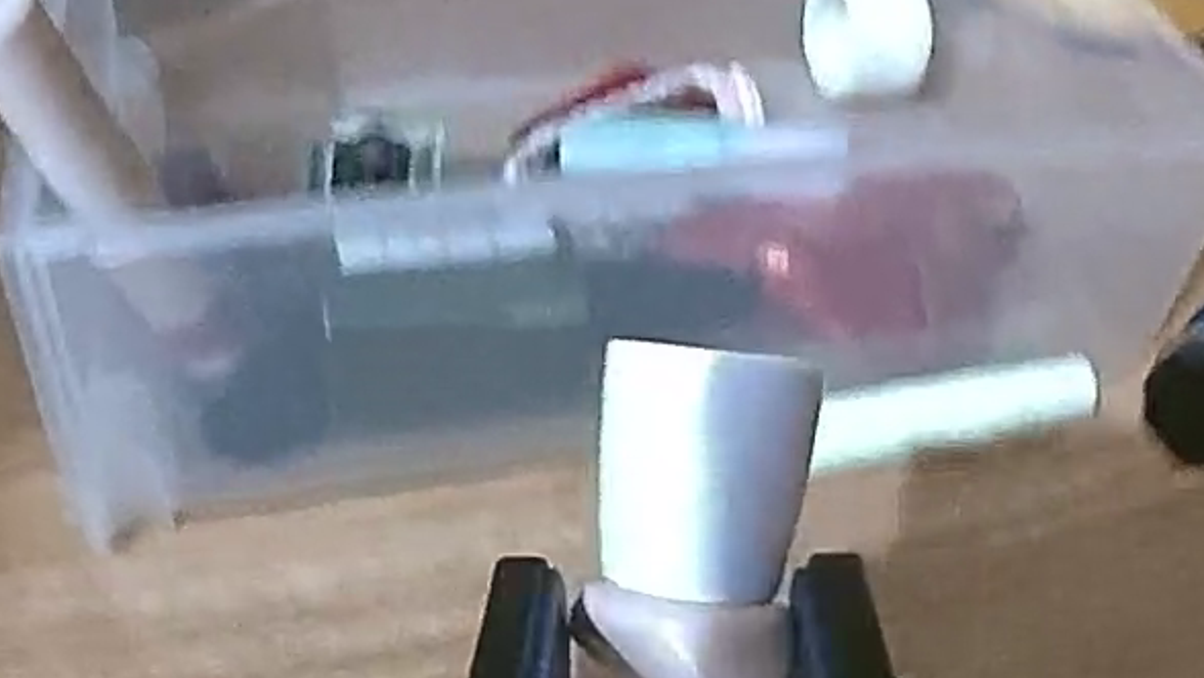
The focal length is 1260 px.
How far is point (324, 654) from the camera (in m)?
0.217
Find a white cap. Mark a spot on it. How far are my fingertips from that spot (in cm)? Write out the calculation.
Where the fingertips would meet: pixel (682, 610), depth ≈ 13.1 cm
White cap: pixel (701, 447), depth ≈ 11.5 cm
Ahead = object depth − fingertip depth = 11.5 − 13.1 = -1.6 cm
Right of the fingertips ≈ 0.2 cm
Down from the fingertips ≈ -2.0 cm
Straight-line distance = √(ahead² + right² + down²) = √((-1.6)² + 0.2² + (-2.0)²) = 2.6 cm
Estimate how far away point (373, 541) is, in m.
0.238
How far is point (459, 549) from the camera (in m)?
0.240
